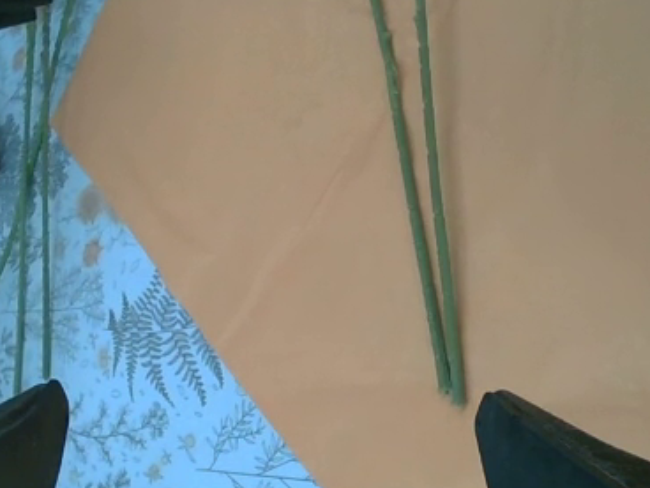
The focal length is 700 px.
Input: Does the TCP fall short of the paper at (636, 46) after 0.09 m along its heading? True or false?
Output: true
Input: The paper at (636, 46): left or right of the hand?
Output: Confirmed: right.
